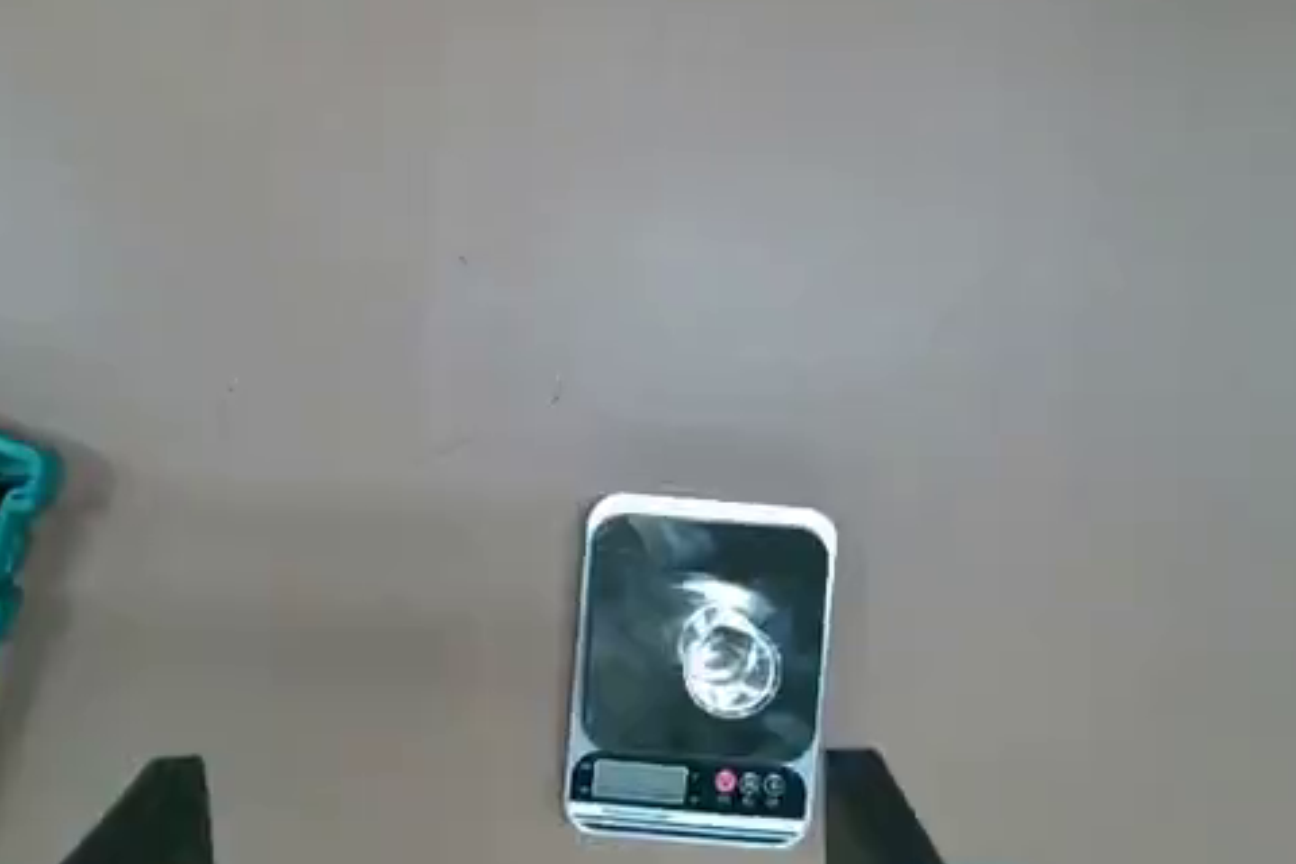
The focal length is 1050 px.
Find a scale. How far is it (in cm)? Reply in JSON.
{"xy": [703, 589], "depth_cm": 60.7}
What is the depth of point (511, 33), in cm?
62.8
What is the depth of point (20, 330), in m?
0.63
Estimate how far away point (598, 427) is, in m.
0.63
